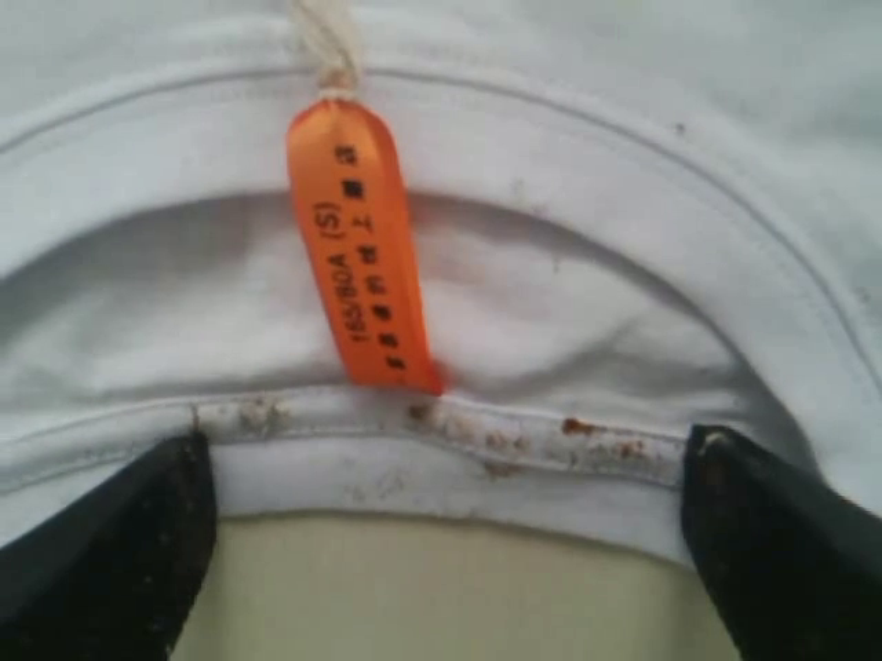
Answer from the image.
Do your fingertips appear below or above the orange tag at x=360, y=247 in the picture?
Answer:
below
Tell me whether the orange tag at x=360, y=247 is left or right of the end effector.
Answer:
left
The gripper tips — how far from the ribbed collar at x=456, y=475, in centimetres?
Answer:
0.3
